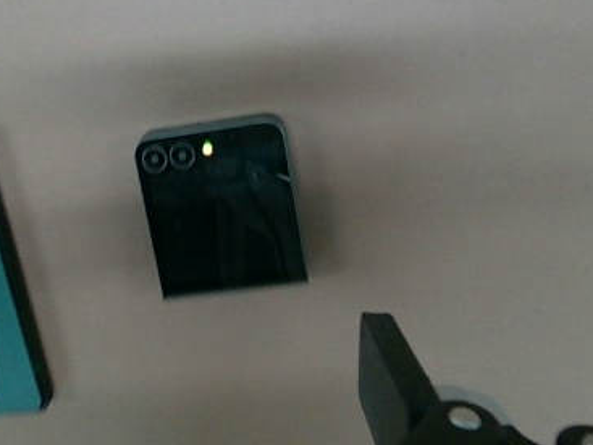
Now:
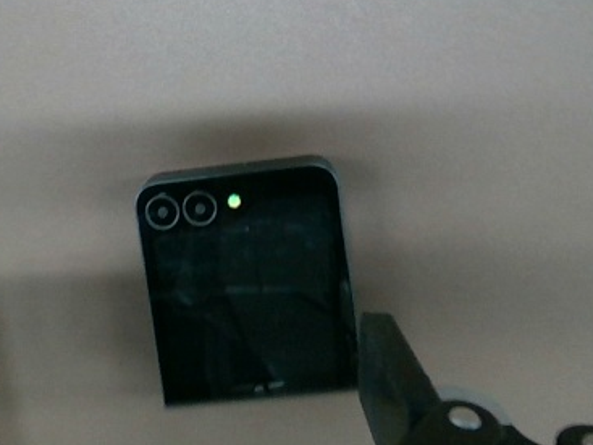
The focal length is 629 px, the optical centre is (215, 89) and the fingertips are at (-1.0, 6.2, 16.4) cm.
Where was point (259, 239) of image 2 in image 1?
[227, 176]
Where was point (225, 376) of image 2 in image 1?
[207, 276]
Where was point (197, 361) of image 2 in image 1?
[187, 266]
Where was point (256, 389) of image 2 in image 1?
[231, 285]
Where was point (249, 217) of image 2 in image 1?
[219, 160]
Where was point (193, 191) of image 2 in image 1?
[176, 143]
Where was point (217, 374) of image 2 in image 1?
[201, 275]
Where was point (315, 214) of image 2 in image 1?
[268, 155]
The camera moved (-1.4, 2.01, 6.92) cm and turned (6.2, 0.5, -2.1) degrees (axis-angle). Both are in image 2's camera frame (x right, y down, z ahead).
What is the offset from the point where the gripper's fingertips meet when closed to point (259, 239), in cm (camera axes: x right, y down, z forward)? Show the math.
Same point in image 1: (227, 176)
Lens distortion: small
Corrected for the turn = (227, 176) rotated by (-6.2, -0.5, 2.1) degrees = (217, 247)
Disparity in x = 217 - 259 = -42 px
Pixels from centre = 217 - 215 = 2 px
Depth = (focal length * move right - pixels from centre * move ahead) / disparity = (629 * (-1.4) - 2 * 6.92) / (-42) = (-880.6 - 13.84) / (-42) = -894.44 / (-42) = 21.3 cm
Right of the camera = (x - centre x) * depth / focal length = (259 - 215) * 21.3 / 629 = 1.5 cm
Down from the camera = (y - centre y) * depth / focal length = (239 - 89) * 21.3 / 629 = 5.1 cm
Offset = (right, down, depth) - fingertips = (1.5, 5.1, 21.3) - (-1.0, 6.2, 16.4) = (2.5, -1.1, 4.9) cm
Between the fingers? no
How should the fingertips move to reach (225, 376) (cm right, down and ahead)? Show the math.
Same point in image 1: (207, 276)
Lens distortion: small
Corrected for the turn = (207, 276) rotated by (-6.2, -0.5, 2.1) degrees = (193, 352)
Disparity in x = 193 - 225 = -32 px
Pixels from centre = 193 - 215 = -22 px
Depth = (focal length * move right - pixels from centre * move ahead) / disparity = (629 * (-1.4) - (-22) * 6.92) / (-32) = (-880.6 - (-152.24)) / (-32) = -728.36 / (-32) = 22.8 cm
Right of the camera = (x - centre x) * depth / focal length = (225 - 215) * 22.8 / 629 = 0.4 cm
Down from the camera = (y - centre y) * depth / focal length = (376 - 89) * 22.8 / 629 = 10.4 cm
Offset = (right, down, depth) - fingertips = (0.4, 10.4, 22.8) - (-1.0, 6.2, 16.4) = (1.4, 4.2, 6.4) cm
Between the fingers? no
